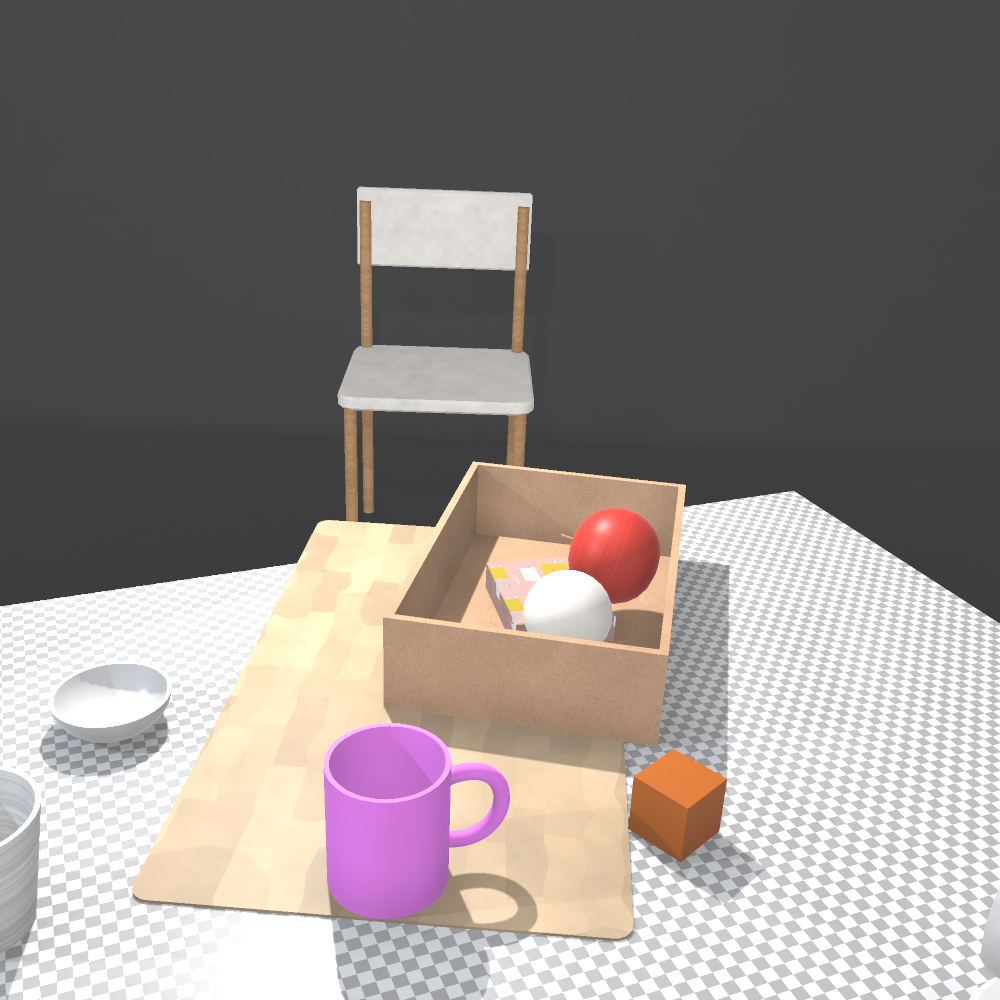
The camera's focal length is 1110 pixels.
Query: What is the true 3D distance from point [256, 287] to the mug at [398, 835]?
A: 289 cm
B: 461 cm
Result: A
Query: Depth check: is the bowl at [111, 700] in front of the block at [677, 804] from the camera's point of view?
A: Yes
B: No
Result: B
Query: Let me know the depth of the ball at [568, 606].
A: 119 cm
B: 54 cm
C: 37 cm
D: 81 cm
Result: D
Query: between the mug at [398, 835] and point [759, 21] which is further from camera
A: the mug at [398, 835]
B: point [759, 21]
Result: B
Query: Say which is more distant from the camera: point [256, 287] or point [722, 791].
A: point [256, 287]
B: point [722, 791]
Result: A
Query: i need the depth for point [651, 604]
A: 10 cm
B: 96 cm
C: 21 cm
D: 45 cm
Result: B
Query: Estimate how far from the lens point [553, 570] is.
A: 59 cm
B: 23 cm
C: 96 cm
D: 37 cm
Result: C
